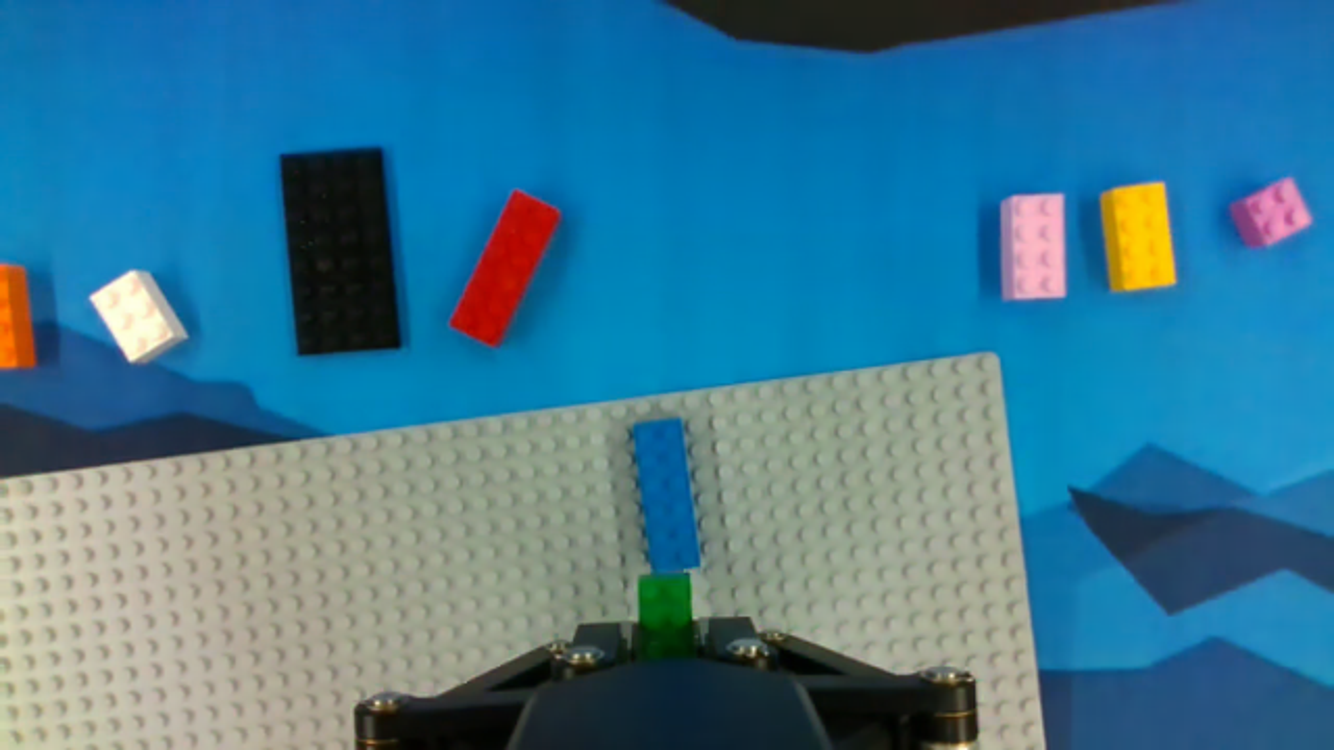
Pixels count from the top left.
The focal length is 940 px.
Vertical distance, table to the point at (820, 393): 0.0 centimeters
